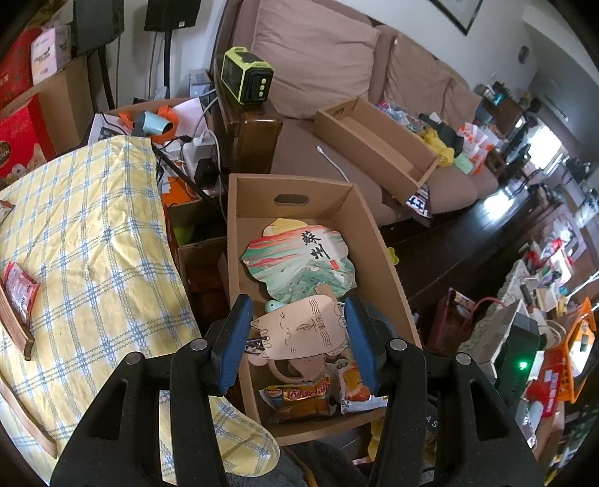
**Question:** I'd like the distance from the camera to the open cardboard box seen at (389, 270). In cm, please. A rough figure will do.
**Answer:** roughly 34 centimeters

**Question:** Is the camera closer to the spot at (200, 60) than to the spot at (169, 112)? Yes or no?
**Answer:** no

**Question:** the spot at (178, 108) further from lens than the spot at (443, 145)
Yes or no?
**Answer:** no

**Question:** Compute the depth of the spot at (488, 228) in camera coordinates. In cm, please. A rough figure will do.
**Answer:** roughly 157 centimeters

